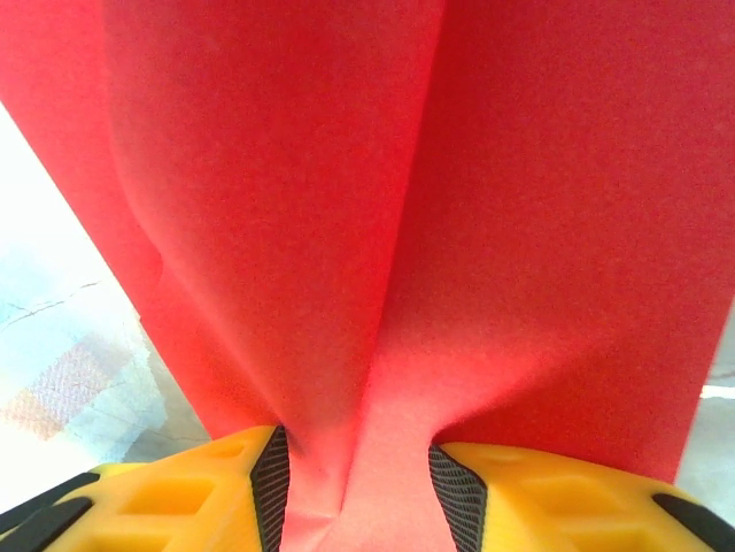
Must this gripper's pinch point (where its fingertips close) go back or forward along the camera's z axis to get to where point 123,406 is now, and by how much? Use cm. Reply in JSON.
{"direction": "forward", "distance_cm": 1.8}

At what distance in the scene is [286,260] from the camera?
66 millimetres

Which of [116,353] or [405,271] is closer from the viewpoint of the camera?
[405,271]

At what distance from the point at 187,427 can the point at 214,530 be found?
5.3 cm

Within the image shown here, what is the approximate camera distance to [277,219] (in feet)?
0.206

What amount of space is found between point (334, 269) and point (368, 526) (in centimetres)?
7.2

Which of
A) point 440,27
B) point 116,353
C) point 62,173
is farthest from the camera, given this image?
point 116,353

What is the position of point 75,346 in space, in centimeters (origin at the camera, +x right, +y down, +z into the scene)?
(-6.3, 1.5, 9.9)

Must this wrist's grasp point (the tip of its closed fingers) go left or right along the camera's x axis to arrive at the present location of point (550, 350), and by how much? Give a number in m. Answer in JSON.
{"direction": "right", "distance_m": 0.025}

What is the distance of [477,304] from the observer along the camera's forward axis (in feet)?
0.205

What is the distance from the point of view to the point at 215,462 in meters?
0.073

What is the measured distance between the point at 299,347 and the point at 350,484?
0.136ft

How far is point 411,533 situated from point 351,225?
0.076 meters

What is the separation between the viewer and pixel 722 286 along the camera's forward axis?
53 millimetres

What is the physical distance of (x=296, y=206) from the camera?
6.1 cm

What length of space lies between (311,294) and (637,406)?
50 millimetres

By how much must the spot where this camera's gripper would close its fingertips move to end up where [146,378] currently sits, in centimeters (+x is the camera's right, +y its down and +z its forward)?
(-4.8, -1.3, 0.3)

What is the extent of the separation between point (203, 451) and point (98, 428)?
0.070m

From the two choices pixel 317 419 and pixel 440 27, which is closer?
pixel 440 27

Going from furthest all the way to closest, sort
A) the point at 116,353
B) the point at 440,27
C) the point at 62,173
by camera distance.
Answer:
the point at 116,353 → the point at 62,173 → the point at 440,27

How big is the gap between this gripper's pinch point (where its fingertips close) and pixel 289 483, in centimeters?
2.1

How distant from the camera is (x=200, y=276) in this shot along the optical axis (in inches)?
2.80

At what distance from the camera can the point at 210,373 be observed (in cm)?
8.7

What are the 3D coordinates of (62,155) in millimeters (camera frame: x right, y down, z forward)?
(-44, -18, 66)

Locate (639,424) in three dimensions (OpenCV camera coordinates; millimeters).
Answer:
(40, 21, 65)

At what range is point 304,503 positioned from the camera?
10.5 cm

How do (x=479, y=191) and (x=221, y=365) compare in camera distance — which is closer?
(x=479, y=191)
